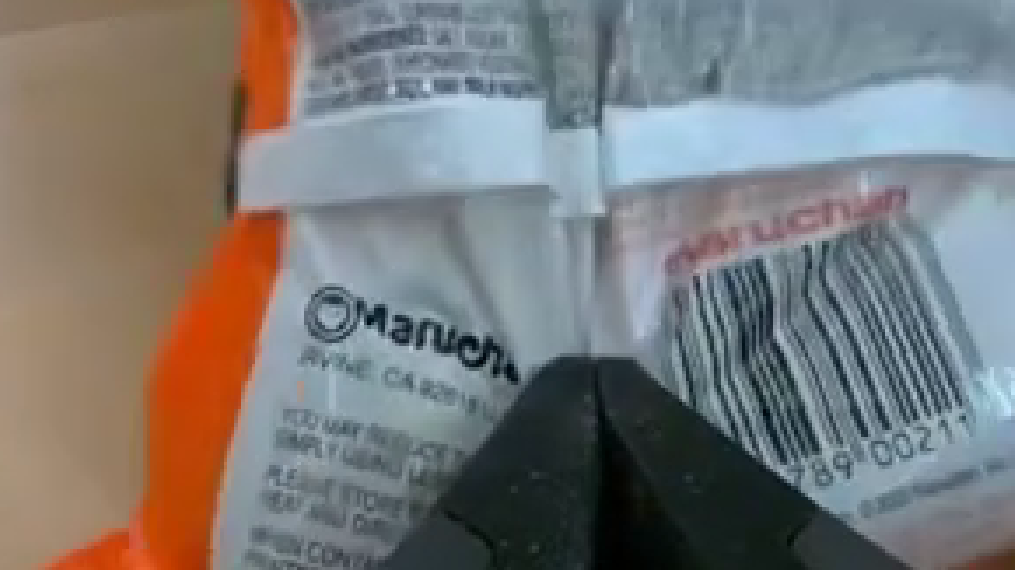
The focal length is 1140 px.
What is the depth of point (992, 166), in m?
0.135
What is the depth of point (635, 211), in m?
0.121
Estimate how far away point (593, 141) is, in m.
0.121
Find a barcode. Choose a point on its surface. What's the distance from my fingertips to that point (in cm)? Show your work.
Where the fingertips would meet: pixel (581, 410), depth ≈ 11.0 cm
Barcode: pixel (820, 340), depth ≈ 12.3 cm
Ahead = object depth - fingertip depth = 12.3 - 11.0 = 1.3 cm
Right of the fingertips ≈ 2.7 cm
Down from the fingertips ≈ -0.5 cm
Straight-line distance = √(ahead² + right² + down²) = √(1.3² + 2.7² + (-0.5)²) = 3.0 cm
